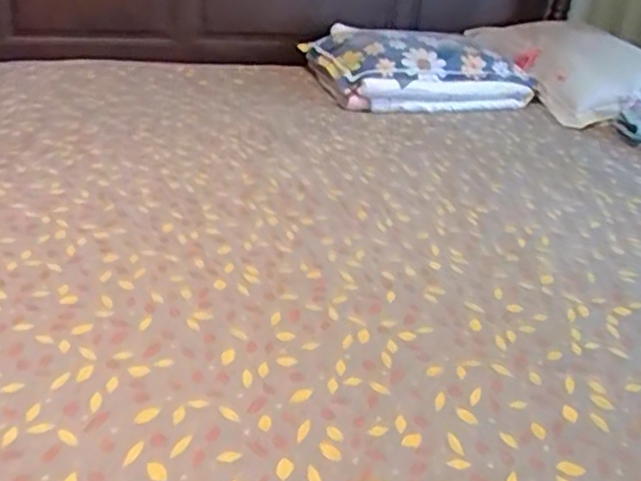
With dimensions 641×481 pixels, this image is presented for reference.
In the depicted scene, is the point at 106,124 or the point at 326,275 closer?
the point at 326,275

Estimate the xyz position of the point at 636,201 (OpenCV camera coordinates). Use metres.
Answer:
(0.639, -0.078, 1.334)

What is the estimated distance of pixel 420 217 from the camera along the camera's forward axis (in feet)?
3.943

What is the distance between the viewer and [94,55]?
1765mm

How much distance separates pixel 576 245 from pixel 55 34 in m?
1.407

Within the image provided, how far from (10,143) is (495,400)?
3.552 feet

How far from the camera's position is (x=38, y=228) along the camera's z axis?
103.1 cm

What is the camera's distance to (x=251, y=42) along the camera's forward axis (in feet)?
6.388

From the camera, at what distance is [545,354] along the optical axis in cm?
88.9

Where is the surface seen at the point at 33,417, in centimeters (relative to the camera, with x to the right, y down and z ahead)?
(-30.4, 18.8, 67.8)

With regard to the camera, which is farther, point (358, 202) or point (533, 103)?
point (533, 103)

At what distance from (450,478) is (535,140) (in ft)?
3.807

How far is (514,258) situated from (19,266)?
0.774 meters

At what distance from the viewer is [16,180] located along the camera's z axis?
3.804ft

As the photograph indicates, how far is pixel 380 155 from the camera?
1429mm

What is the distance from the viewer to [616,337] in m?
0.920

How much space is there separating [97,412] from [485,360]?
486 millimetres

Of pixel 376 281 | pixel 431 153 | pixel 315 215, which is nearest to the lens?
pixel 376 281

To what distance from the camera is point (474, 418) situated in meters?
0.763

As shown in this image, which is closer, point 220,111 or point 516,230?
point 516,230

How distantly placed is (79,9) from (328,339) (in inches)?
52.38

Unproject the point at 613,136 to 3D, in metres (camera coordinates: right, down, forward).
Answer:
(0.721, -0.255, 1.622)

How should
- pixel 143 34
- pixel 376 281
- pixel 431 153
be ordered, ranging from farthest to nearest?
pixel 143 34 > pixel 431 153 > pixel 376 281
